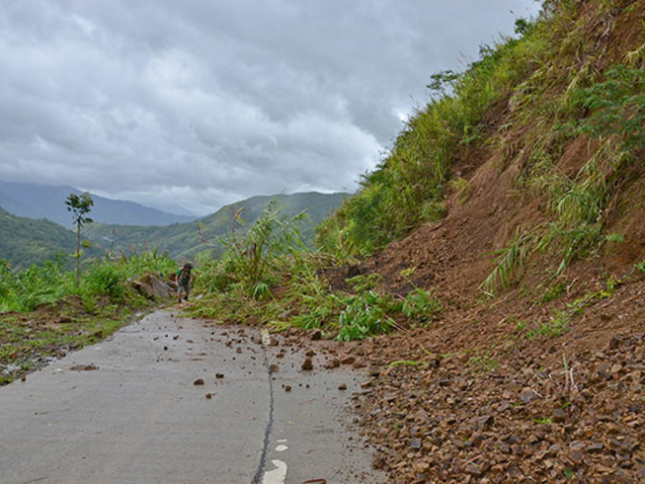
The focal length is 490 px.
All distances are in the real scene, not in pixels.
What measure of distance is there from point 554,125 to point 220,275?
5.87m

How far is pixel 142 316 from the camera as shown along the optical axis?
806 centimetres

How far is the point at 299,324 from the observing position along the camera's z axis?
621 cm

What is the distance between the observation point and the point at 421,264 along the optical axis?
626 centimetres

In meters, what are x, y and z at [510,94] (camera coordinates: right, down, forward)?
(3.09, -2.44, 8.22)

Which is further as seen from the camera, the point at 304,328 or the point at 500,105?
the point at 500,105

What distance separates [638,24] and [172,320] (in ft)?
23.4

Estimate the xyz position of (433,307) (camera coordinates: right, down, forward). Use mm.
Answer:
(1155, 687, 5189)

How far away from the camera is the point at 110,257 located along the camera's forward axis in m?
13.7

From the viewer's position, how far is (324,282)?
7.15 meters

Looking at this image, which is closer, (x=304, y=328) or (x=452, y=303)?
(x=452, y=303)

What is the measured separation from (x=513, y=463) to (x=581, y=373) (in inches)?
29.2

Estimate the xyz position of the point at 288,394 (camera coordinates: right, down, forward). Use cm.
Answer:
(-25, 113, 364)

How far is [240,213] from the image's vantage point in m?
8.80

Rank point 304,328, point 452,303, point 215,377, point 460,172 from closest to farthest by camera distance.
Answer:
point 215,377
point 452,303
point 304,328
point 460,172

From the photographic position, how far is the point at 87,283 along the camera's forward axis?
8.86m

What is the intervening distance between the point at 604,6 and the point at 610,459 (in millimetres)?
5738

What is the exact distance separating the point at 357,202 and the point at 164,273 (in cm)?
689

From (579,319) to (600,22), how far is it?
442 centimetres

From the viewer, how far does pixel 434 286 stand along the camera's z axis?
5606mm

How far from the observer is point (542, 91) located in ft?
22.0

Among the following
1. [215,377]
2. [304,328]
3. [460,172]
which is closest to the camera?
[215,377]

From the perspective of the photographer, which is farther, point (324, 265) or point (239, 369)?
point (324, 265)
